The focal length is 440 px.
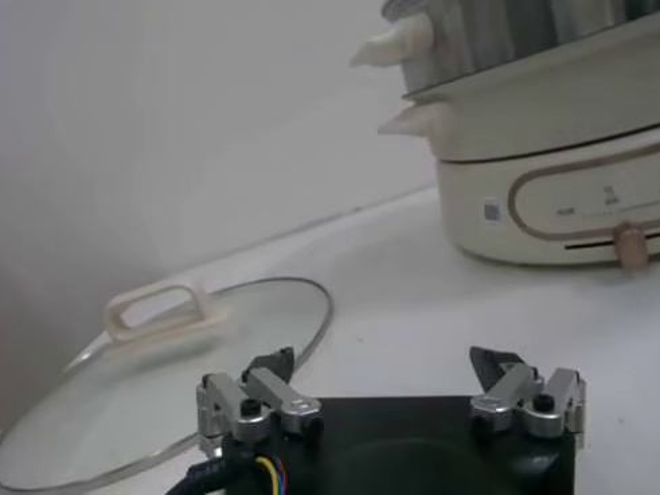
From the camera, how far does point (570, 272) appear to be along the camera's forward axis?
0.302 m

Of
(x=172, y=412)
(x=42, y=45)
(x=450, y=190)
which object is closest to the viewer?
(x=172, y=412)

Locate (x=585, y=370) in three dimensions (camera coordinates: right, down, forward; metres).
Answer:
(0.128, 0.062, 0.211)

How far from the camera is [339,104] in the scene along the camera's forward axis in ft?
2.200

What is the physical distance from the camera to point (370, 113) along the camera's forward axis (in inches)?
26.57

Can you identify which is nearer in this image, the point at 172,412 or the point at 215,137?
the point at 172,412

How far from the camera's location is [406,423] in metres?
0.147

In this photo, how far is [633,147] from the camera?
24.2cm

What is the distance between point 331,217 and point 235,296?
0.834ft

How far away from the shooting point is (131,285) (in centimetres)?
74.4

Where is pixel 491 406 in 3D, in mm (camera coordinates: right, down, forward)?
(53, 52, 140)

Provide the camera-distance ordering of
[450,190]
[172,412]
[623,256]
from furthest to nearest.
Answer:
[450,190], [172,412], [623,256]

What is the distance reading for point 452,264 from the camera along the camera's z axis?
0.389m

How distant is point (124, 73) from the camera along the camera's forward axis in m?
0.653

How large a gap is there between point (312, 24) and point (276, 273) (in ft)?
1.200

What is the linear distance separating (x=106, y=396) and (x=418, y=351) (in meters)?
0.270

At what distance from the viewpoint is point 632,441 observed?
0.548ft

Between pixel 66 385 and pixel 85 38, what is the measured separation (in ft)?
1.561

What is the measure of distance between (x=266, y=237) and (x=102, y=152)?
0.893 ft

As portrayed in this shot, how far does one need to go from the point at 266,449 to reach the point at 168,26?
25.70 inches

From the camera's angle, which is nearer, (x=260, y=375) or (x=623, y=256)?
(x=260, y=375)

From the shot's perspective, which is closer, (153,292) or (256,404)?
(256,404)

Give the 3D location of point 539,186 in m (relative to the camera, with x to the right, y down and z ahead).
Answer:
(0.138, -0.040, 0.281)
